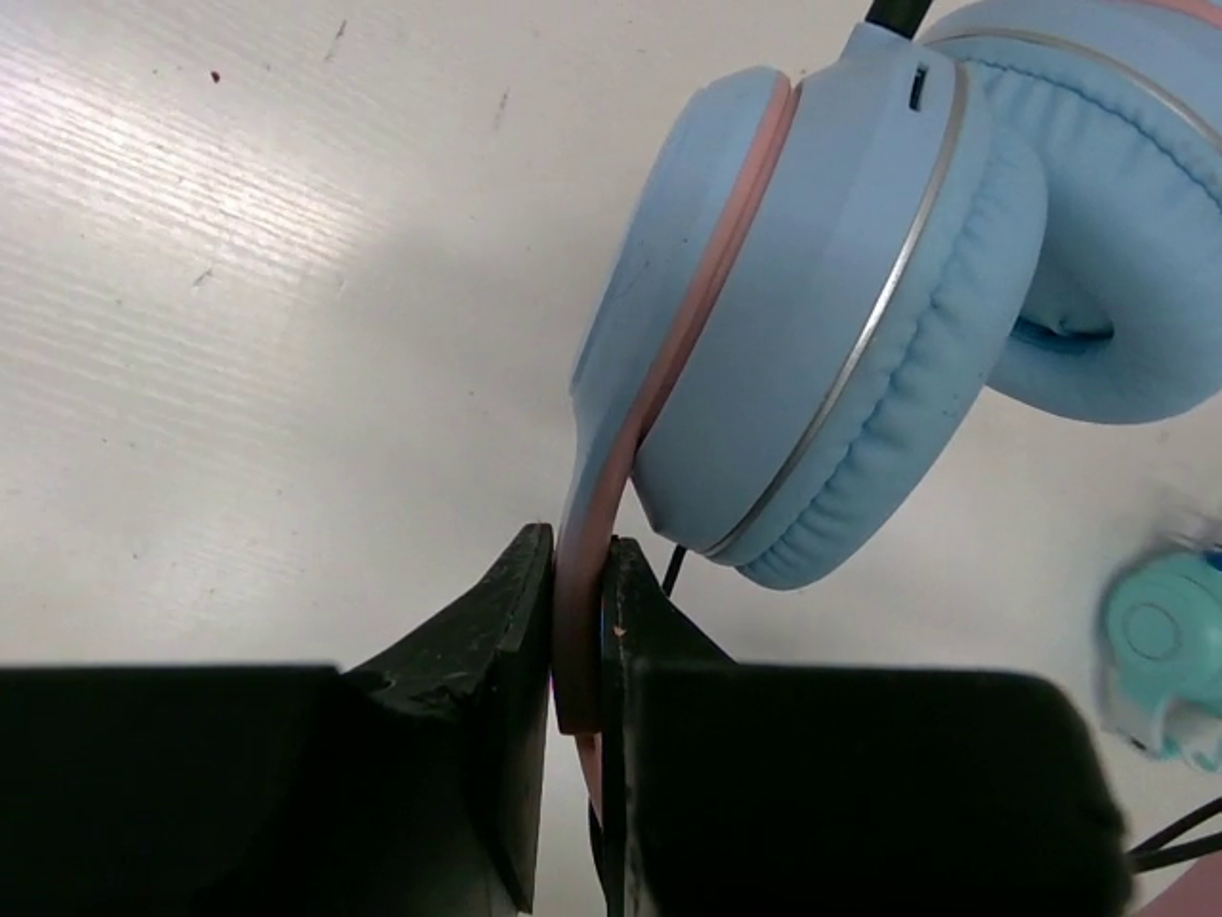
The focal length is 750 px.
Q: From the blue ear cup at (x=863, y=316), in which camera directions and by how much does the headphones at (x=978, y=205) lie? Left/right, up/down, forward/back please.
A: Right by 15 millimeters, up by 14 millimeters, forward by 1 millimeter
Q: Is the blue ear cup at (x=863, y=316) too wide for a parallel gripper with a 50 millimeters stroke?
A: No
